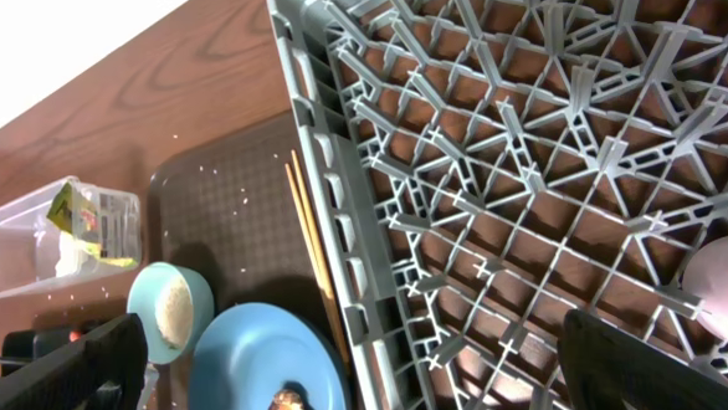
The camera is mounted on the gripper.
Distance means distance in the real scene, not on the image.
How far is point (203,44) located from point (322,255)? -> 0.367 meters
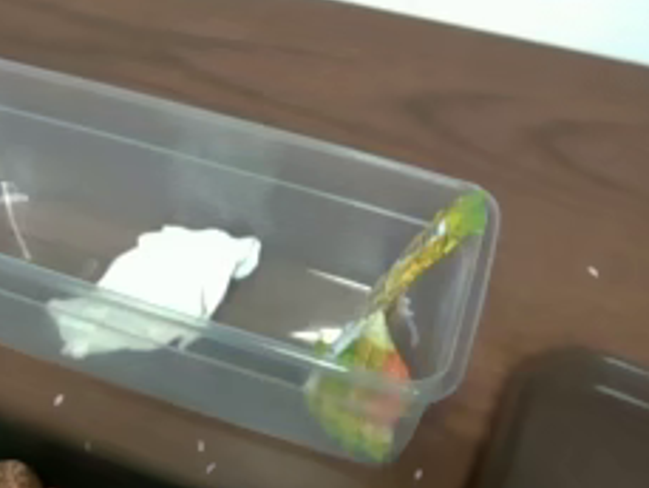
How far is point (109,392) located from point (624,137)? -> 0.393 meters
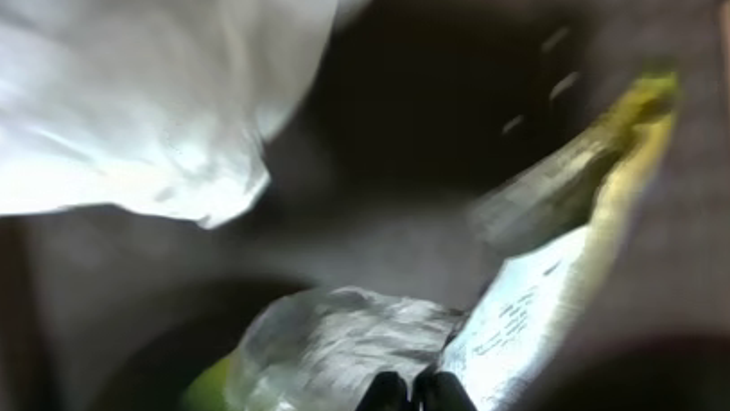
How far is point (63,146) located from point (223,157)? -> 0.035 meters
